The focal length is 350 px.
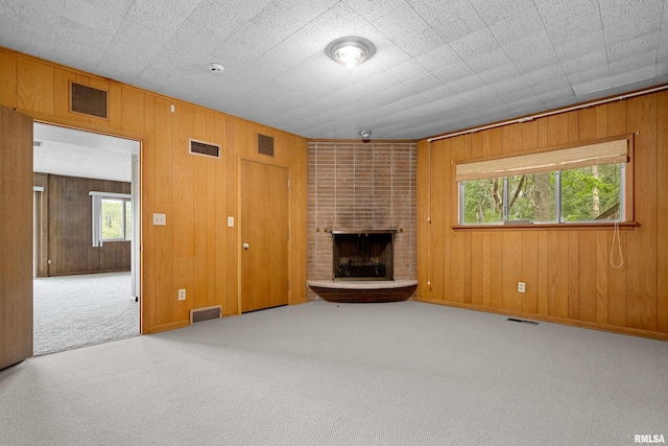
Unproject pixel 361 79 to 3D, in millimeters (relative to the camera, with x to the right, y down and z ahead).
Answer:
(266, -1375, 3334)

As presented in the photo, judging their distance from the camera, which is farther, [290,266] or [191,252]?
[290,266]

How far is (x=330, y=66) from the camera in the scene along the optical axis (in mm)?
3061

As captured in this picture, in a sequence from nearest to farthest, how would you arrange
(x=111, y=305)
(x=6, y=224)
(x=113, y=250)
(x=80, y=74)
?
1. (x=6, y=224)
2. (x=80, y=74)
3. (x=111, y=305)
4. (x=113, y=250)

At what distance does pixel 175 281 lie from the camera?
12.6 feet

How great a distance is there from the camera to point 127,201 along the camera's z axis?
9570 mm

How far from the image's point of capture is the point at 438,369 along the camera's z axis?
2615 millimetres

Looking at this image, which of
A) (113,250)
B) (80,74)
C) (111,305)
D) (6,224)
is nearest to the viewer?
(6,224)

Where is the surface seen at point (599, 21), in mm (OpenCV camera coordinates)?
(1844, -1398, 2406)

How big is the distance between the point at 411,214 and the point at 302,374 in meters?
3.48

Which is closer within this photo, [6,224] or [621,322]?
[6,224]

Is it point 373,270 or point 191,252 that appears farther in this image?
point 373,270

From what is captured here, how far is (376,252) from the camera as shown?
5543 mm

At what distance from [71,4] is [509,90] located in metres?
3.74

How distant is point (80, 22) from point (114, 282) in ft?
20.4

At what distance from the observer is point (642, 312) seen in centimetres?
351

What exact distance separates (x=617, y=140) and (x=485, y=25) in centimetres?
233

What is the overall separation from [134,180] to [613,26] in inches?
233

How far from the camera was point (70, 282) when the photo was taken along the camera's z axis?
7246mm

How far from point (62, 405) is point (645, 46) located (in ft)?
15.8

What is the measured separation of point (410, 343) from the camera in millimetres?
3246

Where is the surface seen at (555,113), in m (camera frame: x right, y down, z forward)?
(2.60, -1.28, 4.06)

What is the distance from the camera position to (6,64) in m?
2.79
